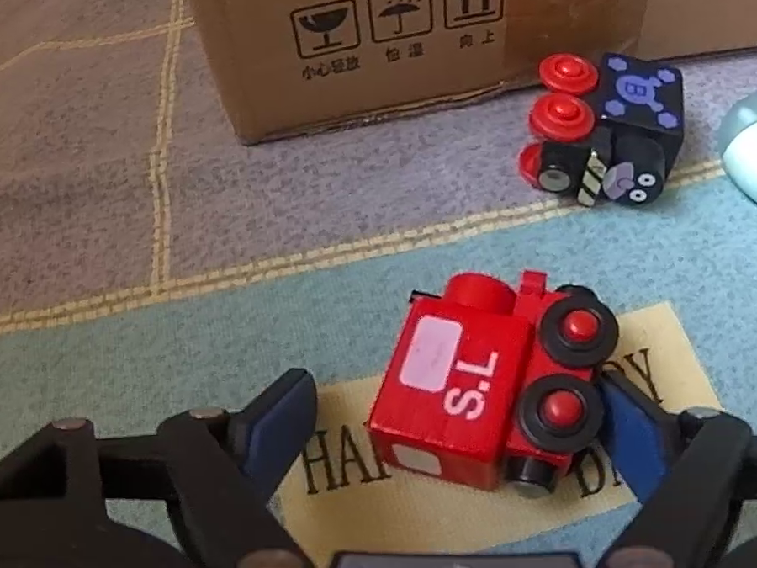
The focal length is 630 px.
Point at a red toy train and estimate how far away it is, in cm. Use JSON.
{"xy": [488, 395], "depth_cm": 13.1}
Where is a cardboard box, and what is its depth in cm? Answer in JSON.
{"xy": [376, 18], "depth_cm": 18.7}
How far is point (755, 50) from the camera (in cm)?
25.5
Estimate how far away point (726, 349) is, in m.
0.168
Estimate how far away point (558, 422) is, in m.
0.123
